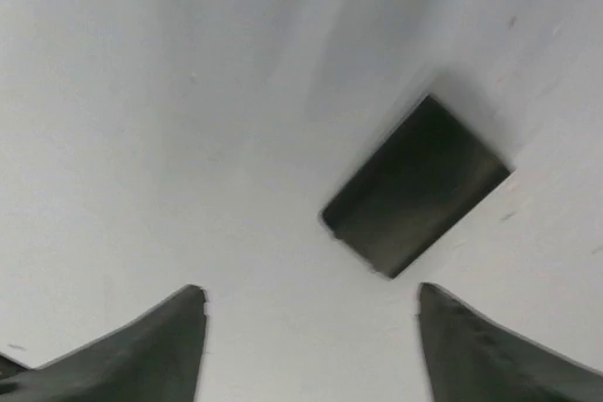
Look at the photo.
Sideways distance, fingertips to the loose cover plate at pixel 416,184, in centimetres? 3.8 cm to the right.
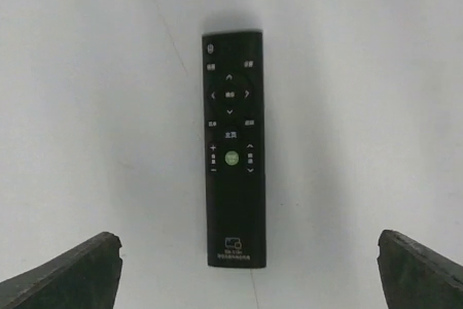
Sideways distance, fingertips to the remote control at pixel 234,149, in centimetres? 1.0 cm to the left.
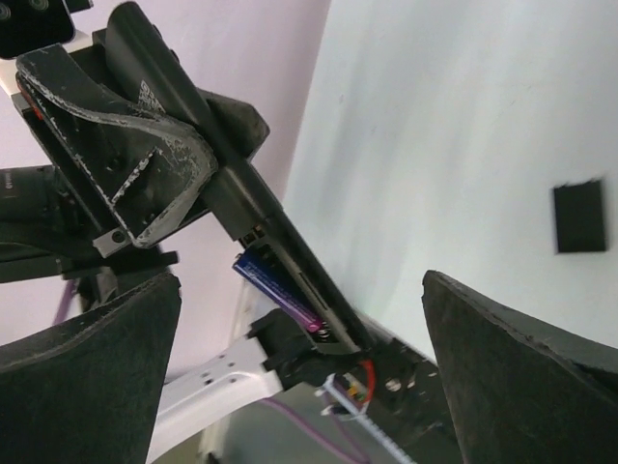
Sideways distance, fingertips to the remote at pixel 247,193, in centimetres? 1.9 cm to the left.
